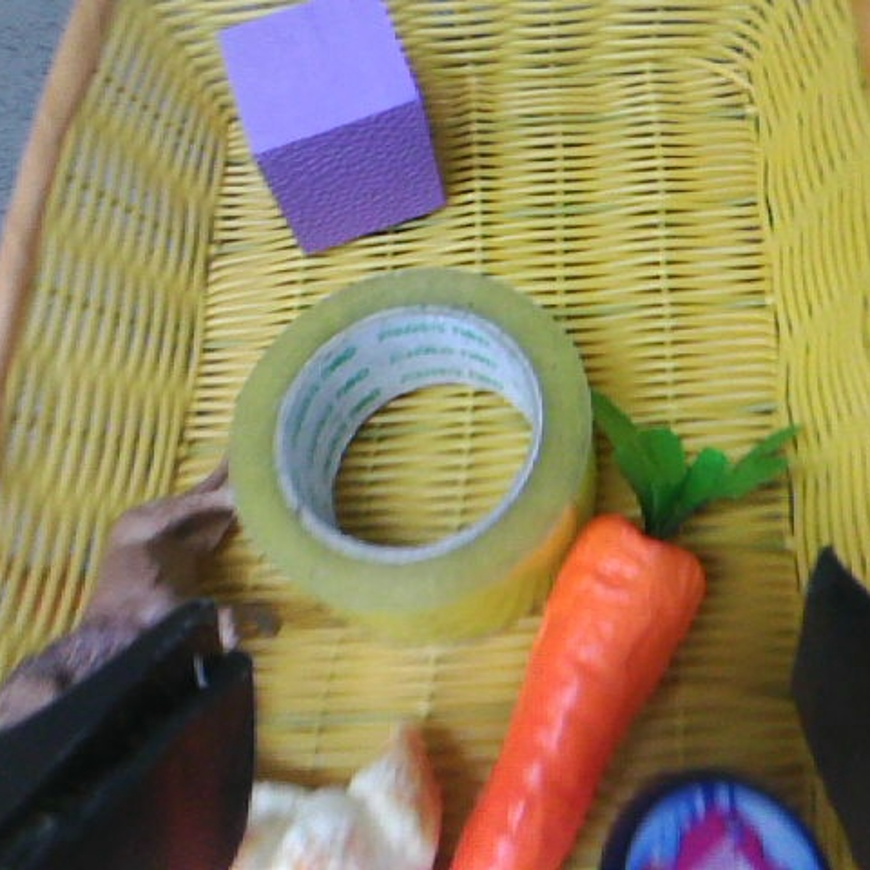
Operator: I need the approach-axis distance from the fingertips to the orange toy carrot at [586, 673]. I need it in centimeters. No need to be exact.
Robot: Approx. 11 cm.
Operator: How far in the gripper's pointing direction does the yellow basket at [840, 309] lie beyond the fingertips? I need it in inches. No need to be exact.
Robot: Approx. 7 in.
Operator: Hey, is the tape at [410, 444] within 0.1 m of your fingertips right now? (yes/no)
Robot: No.
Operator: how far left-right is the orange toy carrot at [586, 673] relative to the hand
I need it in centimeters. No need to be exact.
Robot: Right 2 cm.
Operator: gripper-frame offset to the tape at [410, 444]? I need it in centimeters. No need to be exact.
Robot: Left 4 cm, down 5 cm, forward 20 cm.
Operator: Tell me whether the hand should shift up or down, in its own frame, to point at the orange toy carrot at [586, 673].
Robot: Down.
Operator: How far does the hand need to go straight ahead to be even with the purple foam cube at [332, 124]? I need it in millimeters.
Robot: Approx. 218 mm.
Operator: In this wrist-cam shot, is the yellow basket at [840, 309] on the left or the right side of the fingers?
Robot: Right.
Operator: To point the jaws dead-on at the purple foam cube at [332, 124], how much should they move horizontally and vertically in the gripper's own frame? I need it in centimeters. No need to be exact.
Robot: Left 6 cm, up 6 cm.
